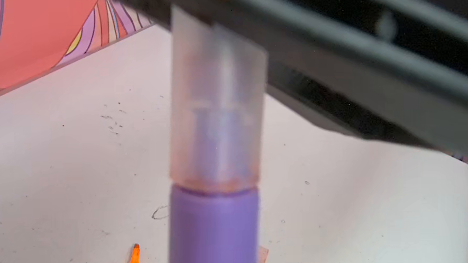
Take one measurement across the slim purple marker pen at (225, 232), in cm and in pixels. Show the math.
Real size: about 1.4 cm
Edge pixels: (170, 232), (257, 233)
Apparent size = sqrt((257 - 170)^2 + (233 - 232)^2) = 87 px
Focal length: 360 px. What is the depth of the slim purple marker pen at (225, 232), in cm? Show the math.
Depth = focal length * real size / apparent size = 360 * 1.4 / 87 = 5.8 cm
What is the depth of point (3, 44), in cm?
57.0
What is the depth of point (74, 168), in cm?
46.4
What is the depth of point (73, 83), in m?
0.60
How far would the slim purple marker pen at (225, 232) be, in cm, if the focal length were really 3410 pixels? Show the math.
Depth = focal length * real size / apparent size = 3410 * 1.4 / 87 = 54.9 cm
